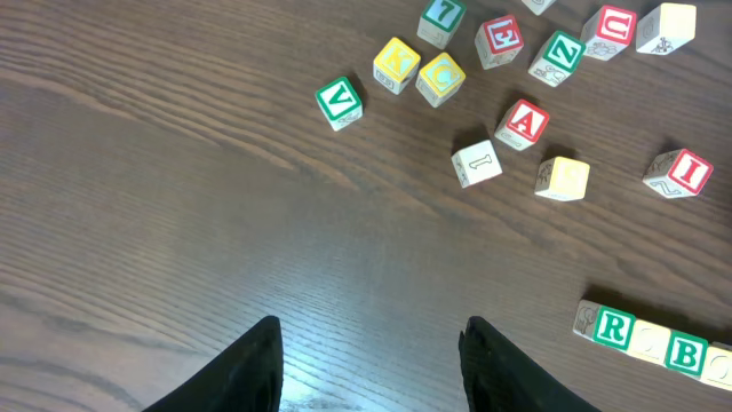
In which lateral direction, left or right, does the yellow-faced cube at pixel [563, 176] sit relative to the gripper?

right

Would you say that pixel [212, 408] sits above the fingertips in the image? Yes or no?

No

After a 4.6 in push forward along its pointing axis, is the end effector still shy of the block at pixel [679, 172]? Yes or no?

Yes

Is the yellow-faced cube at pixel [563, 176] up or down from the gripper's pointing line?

down

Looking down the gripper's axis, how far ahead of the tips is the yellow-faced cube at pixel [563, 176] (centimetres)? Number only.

21.6

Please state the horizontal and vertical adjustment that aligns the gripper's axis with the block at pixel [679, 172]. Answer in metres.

right 0.259, down 0.037

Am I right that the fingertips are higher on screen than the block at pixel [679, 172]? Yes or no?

No

